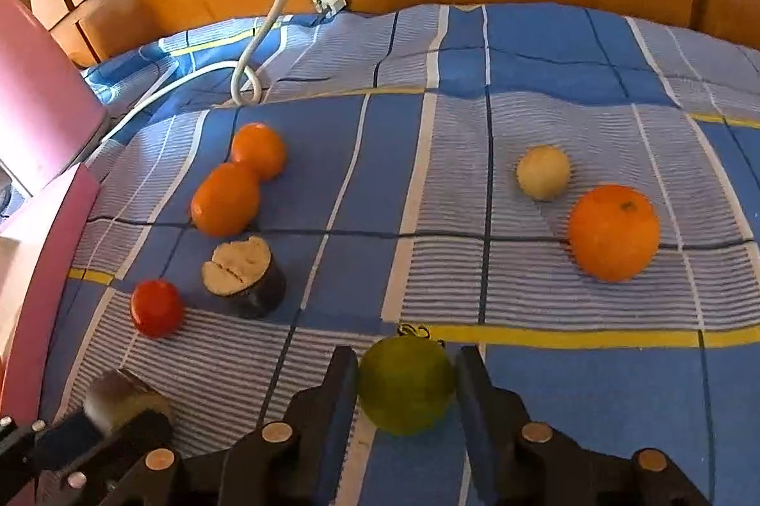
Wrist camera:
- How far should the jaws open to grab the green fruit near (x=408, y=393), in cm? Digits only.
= 3
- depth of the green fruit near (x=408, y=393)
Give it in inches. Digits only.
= 5
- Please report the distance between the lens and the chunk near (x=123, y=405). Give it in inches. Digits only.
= 4
